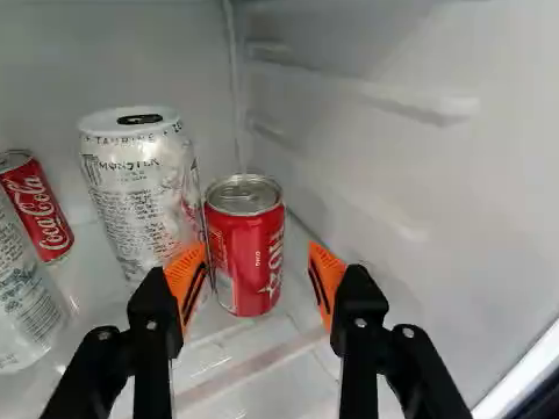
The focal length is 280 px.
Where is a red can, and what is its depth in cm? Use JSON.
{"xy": [22, 179], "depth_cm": 23.9}
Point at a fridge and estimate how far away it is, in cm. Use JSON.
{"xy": [407, 66], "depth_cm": 16.7}
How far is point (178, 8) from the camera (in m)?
0.29
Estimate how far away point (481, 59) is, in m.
0.13
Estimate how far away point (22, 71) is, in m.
0.26
